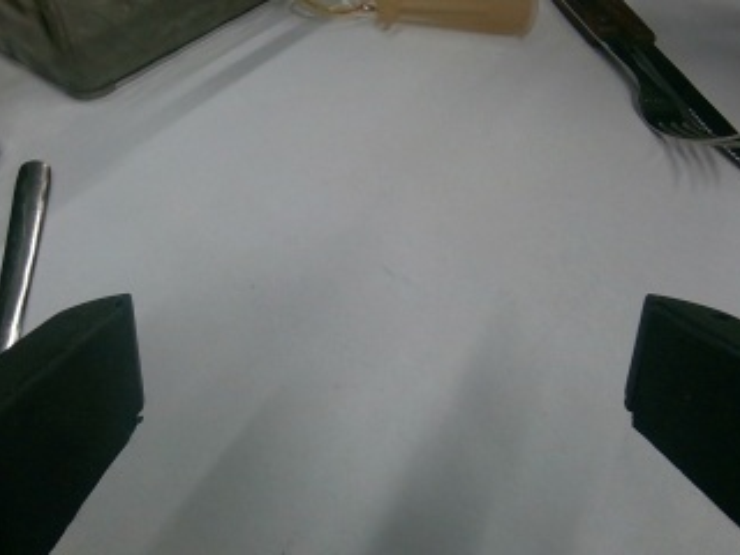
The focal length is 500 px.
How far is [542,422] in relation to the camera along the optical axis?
139mm

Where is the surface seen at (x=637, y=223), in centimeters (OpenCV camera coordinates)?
(9.9, -2.0, 19.3)

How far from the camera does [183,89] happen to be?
200mm

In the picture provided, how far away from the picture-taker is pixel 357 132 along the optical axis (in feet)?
0.654

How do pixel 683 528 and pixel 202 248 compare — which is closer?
pixel 683 528

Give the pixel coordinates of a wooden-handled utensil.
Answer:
[447,12]

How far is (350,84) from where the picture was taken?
219 millimetres

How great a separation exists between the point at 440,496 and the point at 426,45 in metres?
0.209

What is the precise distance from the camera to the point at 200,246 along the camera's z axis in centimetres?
15.5

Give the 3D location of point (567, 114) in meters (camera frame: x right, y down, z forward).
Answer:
(0.088, -0.073, 0.229)

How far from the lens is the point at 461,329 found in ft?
0.500

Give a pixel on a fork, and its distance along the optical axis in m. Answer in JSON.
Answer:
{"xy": [674, 105], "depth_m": 0.237}

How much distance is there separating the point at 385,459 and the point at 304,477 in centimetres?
2.1

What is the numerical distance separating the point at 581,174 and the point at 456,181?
0.177 feet

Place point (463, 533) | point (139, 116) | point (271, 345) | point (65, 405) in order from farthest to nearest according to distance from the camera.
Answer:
point (139, 116) > point (271, 345) > point (463, 533) > point (65, 405)

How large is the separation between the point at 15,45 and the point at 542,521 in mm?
239

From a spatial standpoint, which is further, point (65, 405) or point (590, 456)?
point (590, 456)

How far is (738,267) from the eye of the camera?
0.187m

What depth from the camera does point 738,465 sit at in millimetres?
67

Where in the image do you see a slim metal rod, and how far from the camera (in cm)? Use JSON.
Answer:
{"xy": [21, 248], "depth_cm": 14.4}
